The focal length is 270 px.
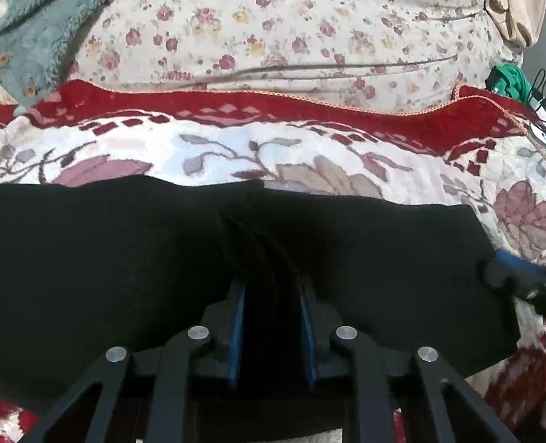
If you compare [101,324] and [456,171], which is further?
[456,171]

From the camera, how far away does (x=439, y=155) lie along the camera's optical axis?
383 millimetres

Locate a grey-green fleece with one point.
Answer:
(39, 20)

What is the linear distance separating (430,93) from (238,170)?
0.44m

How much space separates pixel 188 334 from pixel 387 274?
0.10 meters

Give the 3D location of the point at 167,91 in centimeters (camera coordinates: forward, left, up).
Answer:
(35.0, 15.7, 19.5)

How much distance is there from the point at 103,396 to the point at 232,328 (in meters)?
0.05

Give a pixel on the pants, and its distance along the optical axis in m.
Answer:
(96, 274), 0.110 m

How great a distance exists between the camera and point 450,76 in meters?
0.41

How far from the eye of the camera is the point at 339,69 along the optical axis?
380 millimetres

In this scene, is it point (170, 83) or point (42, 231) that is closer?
point (42, 231)

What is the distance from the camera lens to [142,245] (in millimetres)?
125

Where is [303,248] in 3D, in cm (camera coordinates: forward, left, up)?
(12.8, -1.5, -1.3)

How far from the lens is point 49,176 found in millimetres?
175

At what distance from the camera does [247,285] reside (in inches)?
4.28

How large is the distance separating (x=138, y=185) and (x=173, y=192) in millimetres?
24

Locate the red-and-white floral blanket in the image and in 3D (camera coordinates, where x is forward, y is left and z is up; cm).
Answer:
(316, 160), at (23.8, -4.0, 5.5)

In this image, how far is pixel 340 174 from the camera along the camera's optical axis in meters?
0.24

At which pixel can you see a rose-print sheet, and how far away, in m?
(272, 11), 0.331 m

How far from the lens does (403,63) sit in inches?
15.34

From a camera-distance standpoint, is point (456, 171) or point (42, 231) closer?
point (42, 231)
